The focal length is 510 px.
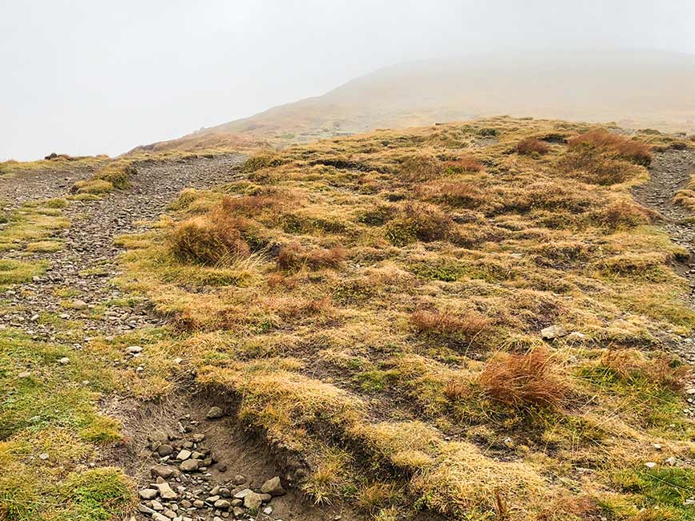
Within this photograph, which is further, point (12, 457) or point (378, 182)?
point (378, 182)

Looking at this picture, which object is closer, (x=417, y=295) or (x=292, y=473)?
(x=292, y=473)

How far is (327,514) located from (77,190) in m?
26.2

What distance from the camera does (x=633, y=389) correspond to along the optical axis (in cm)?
975

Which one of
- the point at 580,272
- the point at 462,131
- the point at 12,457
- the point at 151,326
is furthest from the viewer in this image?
the point at 462,131

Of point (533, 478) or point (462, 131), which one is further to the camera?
point (462, 131)

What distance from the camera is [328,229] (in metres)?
20.1

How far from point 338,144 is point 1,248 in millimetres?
25855

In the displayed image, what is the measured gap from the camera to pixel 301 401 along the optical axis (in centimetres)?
943

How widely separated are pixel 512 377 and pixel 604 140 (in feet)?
84.7

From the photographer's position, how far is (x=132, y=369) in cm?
1079

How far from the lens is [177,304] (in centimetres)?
1370

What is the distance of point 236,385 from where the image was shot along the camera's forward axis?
33.3ft

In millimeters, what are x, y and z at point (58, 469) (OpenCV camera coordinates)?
(-4246, 3093, 7860)

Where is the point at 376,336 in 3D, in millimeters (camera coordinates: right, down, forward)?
(707, 1795, 11988)

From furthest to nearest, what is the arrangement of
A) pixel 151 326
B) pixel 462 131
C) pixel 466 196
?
pixel 462 131, pixel 466 196, pixel 151 326

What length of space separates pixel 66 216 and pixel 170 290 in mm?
11301

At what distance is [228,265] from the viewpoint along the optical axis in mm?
16586

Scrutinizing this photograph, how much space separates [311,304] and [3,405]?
670cm

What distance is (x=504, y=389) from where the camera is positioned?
9.35m

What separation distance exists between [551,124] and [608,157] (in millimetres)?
16014

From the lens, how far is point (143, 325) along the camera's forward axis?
12.8 metres

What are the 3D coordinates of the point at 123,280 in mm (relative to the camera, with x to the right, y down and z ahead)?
(-6497, 588, 15539)
